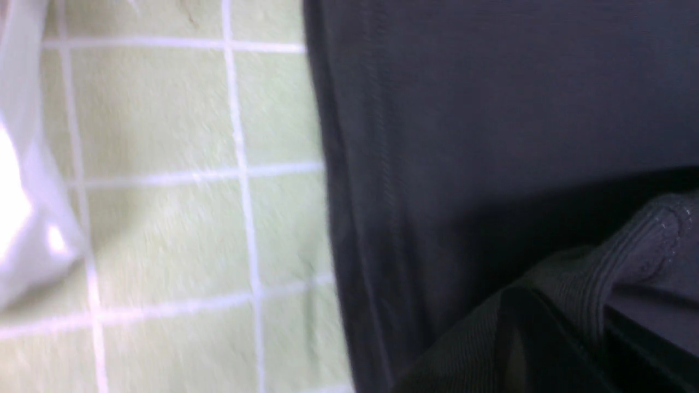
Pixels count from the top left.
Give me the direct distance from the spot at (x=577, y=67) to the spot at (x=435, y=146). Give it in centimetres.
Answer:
about 6.6 cm
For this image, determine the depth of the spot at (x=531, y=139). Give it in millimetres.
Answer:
about 185 mm
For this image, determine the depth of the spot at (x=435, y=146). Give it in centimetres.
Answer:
about 17.5 cm
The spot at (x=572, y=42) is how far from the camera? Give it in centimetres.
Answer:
about 18.8 cm
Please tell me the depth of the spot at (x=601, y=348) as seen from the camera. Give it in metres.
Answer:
about 0.090 m
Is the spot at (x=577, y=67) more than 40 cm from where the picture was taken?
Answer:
no
